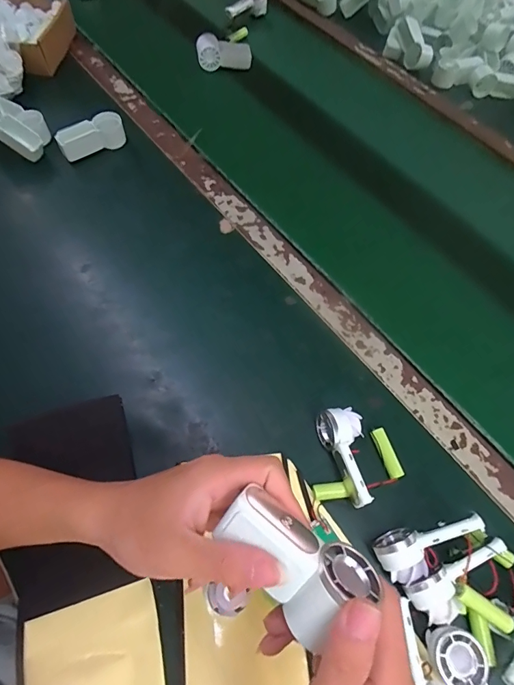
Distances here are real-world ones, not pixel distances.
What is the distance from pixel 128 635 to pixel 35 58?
31.77 inches

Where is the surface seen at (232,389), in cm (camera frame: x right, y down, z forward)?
(-2.7, 5.2, 42.7)

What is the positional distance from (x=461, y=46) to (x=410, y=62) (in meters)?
0.104

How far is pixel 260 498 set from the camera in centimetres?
24.2

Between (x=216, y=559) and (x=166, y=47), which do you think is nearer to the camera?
(x=216, y=559)

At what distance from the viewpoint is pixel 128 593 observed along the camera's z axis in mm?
335

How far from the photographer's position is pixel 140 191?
0.583 metres

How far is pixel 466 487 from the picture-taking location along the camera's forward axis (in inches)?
15.40

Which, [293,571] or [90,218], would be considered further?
[90,218]

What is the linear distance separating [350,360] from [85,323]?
1.034 ft

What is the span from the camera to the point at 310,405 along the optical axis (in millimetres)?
420

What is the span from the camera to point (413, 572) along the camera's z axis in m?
0.330

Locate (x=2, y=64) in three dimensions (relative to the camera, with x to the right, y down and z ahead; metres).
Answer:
(-0.367, -0.400, 0.558)

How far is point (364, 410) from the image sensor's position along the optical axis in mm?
426

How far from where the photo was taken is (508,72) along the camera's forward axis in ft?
2.280

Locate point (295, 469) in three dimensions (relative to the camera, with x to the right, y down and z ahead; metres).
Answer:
(0.039, 0.128, 0.388)

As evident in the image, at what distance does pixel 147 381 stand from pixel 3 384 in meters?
0.157

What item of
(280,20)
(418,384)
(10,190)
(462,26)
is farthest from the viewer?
(280,20)

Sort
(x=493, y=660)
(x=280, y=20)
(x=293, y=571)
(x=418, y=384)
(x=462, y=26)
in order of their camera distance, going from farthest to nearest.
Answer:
(x=280, y=20) → (x=462, y=26) → (x=418, y=384) → (x=493, y=660) → (x=293, y=571)

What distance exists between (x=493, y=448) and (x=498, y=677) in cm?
19.7

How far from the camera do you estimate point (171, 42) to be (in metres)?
0.810

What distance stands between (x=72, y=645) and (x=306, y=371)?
323 millimetres
